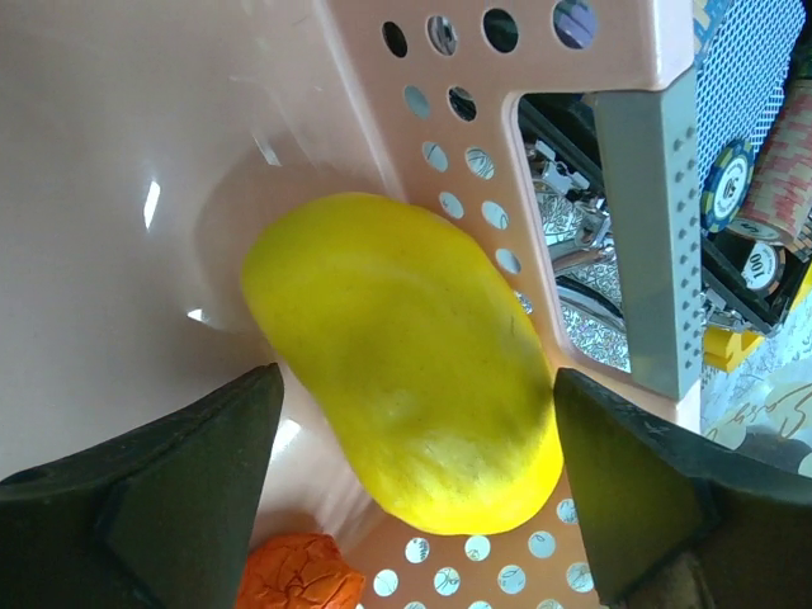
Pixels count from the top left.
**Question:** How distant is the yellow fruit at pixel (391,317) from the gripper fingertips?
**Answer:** Roughly 1.4 in.

